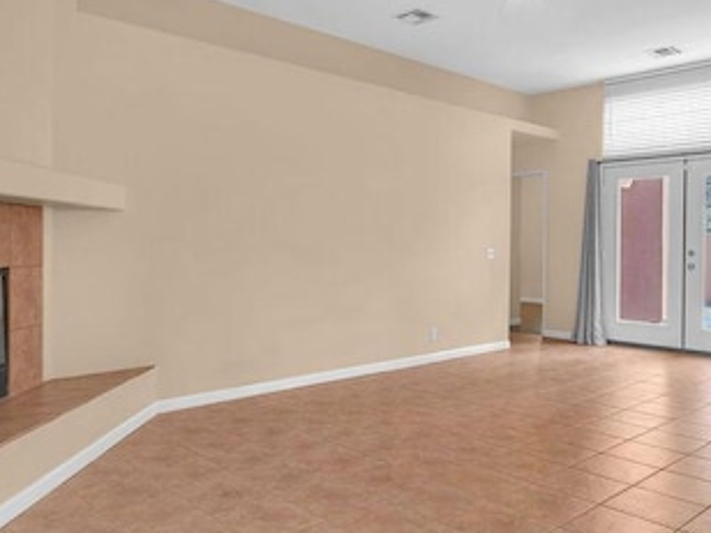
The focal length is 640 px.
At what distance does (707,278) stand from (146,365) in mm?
5981

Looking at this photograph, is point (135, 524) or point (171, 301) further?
point (171, 301)

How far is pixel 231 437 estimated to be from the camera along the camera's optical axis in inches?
163

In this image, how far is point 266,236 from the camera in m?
5.23

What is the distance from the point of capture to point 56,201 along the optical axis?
355 cm

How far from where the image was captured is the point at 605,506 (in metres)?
3.05

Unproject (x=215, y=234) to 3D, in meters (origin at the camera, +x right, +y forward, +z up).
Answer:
(-1.06, 4.92, 0.25)

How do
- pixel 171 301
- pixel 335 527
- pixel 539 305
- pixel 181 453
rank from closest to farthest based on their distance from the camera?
1. pixel 335 527
2. pixel 181 453
3. pixel 171 301
4. pixel 539 305

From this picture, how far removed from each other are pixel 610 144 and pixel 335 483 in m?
6.06

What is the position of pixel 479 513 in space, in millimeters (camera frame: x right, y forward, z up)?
(571, 2980, -1137)

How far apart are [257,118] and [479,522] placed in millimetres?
3460

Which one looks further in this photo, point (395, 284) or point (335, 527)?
point (395, 284)

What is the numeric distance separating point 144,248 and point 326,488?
2219 mm

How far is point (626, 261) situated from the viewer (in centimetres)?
779

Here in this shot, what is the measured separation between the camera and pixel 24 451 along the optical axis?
3.04 m

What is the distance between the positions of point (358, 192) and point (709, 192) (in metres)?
4.04

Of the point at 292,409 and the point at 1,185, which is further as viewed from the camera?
the point at 292,409

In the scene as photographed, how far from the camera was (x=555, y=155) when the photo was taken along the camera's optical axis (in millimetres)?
8367

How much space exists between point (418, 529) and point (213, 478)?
1.19m

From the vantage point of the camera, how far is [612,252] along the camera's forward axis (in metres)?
7.83

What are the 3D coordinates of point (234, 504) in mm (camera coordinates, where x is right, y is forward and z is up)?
(-576, 3100, -1132)

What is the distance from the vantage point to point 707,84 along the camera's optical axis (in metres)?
6.97

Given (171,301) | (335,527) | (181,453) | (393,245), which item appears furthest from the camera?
(393,245)
